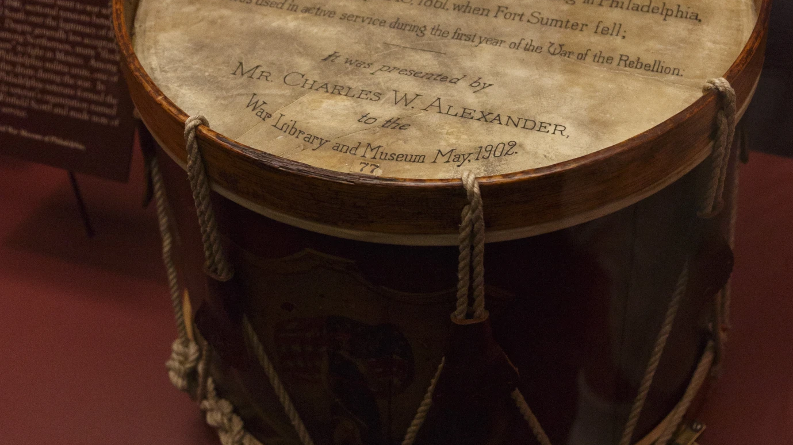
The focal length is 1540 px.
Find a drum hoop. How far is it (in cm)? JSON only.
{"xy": [442, 198], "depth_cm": 91.0}
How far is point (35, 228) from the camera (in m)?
1.419
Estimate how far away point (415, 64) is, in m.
1.043
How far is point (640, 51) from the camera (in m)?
1.044
